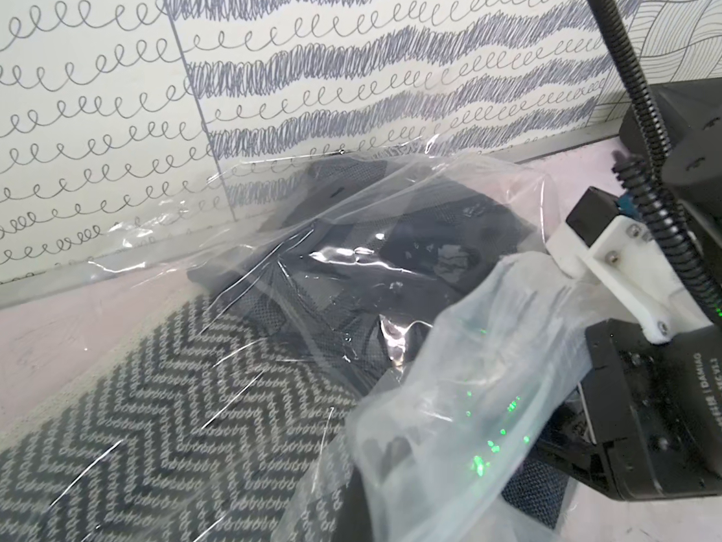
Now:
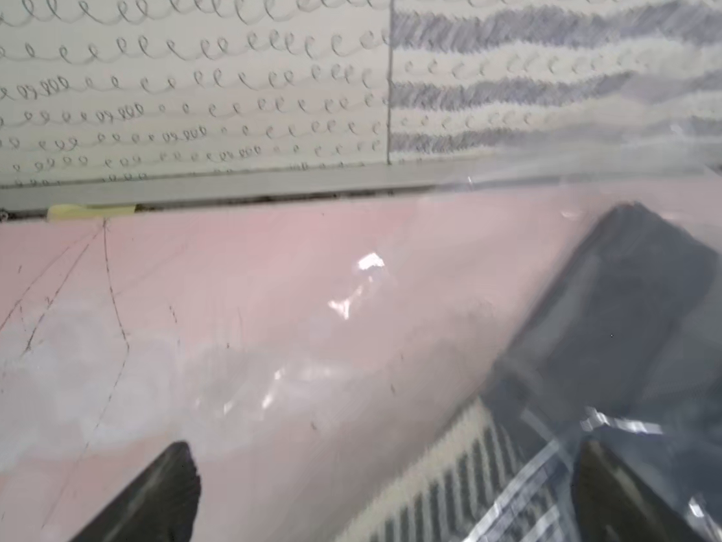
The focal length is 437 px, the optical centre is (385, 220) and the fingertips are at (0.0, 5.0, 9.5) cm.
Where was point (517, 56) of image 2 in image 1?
[308, 91]
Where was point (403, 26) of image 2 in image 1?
[200, 76]
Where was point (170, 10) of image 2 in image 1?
out of view
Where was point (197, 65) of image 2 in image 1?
[11, 142]
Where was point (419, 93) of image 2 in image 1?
[237, 139]
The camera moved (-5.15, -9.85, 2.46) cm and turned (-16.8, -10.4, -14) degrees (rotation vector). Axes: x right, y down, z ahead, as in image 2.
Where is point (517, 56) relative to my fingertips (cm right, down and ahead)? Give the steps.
Match in image 1: (308, 91)
Lens distortion: small
With the camera's turn undone = (308, 91) rotated by (16.8, 10.4, 14) degrees = (438, -71)
Parallax in y = -71 - 56 = -127 px
Pixels from centre = -71 - 220 = -291 px
Depth = (focal length * move down - pixels from centre * move ahead) / parallax = (437 * (-9.85) - (-291) * 2.46) / (-127) = (-4304.45 - (-715.86)) / (-127) = -3588.59 / (-127) = 28.3 cm
Right of the camera: about 8.5 cm
Down from the camera: about -9.9 cm
From the fingertips = (right, down, depth) - fingertips = (8.5, -9.9, 28.3) - (0.0, 5.0, 9.5) = (8.5, -14.9, 18.8) cm
Between the fingers? no
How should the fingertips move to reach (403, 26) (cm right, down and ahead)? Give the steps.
Match in image 1: (200, 76)
Lens distortion: small
With the camera's turn undone = (200, 76) rotated by (16.8, 10.4, 14) degrees = (325, -110)
Parallax in y = -110 - 26 = -136 px
Pixels from centre = -110 - 220 = -330 px
Depth = (focal length * move down - pixels from centre * move ahead) / parallax = (437 * (-9.85) - (-330) * 2.46) / (-136) = (-4304.45 - (-811.8)) / (-136) = -3492.65 / (-136) = 25.7 cm
Right of the camera: about 1.0 cm
Down from the camera: about -10.7 cm
From the fingertips = (right, down, depth) - fingertips = (1.0, -10.7, 25.7) - (0.0, 5.0, 9.5) = (1.0, -15.7, 16.2) cm
Between the fingers? no
